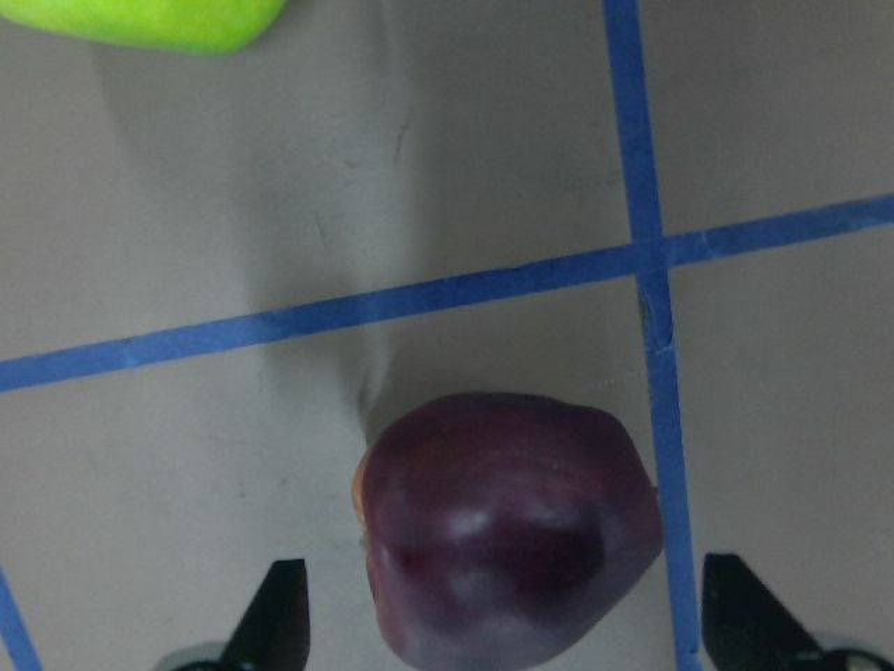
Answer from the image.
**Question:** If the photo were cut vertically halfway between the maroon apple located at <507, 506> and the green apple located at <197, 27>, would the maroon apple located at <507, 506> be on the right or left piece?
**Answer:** right

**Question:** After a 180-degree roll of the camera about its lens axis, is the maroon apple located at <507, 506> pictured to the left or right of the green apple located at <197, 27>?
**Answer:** left

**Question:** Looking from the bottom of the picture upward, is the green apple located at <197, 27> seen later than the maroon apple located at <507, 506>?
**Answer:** yes

